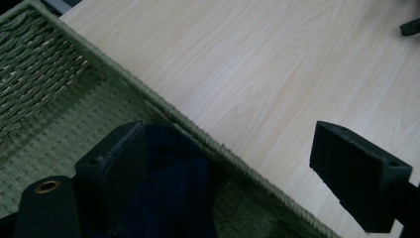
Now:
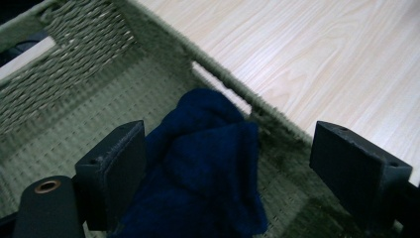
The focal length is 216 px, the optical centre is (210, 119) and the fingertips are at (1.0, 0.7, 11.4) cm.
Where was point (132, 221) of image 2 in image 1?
out of view
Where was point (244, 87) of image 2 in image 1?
[189, 123]
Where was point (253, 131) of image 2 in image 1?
[201, 169]
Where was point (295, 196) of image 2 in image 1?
[264, 220]
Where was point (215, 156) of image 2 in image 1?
[162, 201]
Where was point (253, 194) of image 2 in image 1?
[206, 237]
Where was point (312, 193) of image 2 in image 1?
[280, 216]
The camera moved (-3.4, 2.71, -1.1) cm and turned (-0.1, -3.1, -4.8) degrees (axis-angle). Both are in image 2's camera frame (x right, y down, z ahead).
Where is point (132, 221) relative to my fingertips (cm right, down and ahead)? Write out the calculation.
In image 1: out of view, so can't triangulate
Depth by eye ≈ 14.1 cm
Right of the camera = (x - centre x) * depth / focal length = (132 - 210) * 14.1 / 216 = -5.1 cm
Down from the camera = (y - centre y) * depth / focal length = (221 - 119) * 14.1 / 216 = 6.7 cm
From the fingertips = (right, down, depth) - fingertips = (-5.1, 6.7, 14.1) - (1.0, 0.7, 11.4) = (-6.1, 6.0, 2.7) cm
Would closing now pinch that exact spot? no
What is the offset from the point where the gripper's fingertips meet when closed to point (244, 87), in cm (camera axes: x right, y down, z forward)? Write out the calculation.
In image 1: (189, 123)
Lens distortion: small
Without the rotation = (189, 123) rotated by (0.1, 3.1, 4.8) degrees = (200, 121)
Disparity in x = 200 - 244 = -44 px
Pixels from centre = 200 - 210 = -10 px
Depth = (focal length * move right - pixels from centre * move ahead) / disparity = (216 * (-3.4) - (-10) * (-1.1)) / (-44) = (-734.4 - 11) / (-44) = -745.4 / (-44) = 16.9 cm
Right of the camera = (x - centre x) * depth / focal length = (244 - 210) * 16.9 / 216 = 2.7 cm
Down from the camera = (y - centre y) * depth / focal length = (87 - 119) * 16.9 / 216 = -2.5 cm
From the fingertips = (right, down, depth) - fingertips = (2.7, -2.5, 16.9) - (1.0, 0.7, 11.4) = (1.7, -3.2, 5.5) cm
Would closing now pinch that exact spot? no
